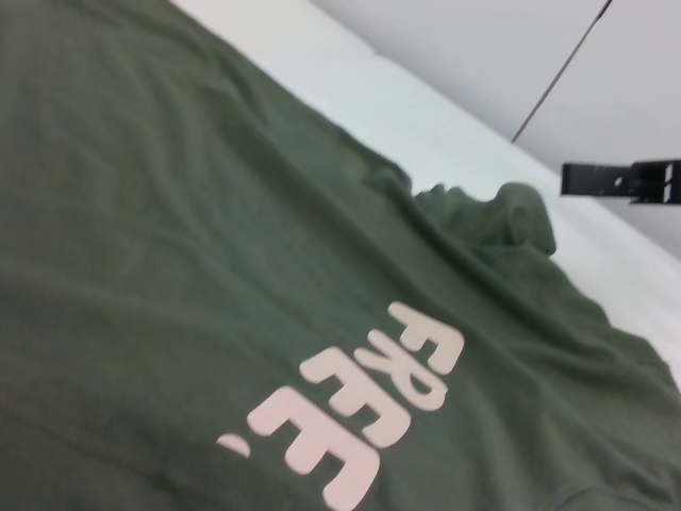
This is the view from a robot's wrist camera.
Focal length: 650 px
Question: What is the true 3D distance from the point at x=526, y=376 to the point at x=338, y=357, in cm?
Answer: 11.7

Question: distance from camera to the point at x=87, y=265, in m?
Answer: 0.277

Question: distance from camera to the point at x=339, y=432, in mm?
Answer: 262

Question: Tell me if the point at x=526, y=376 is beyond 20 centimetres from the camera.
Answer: Yes

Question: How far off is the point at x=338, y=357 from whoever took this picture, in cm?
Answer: 30.1

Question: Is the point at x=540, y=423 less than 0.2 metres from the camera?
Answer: No

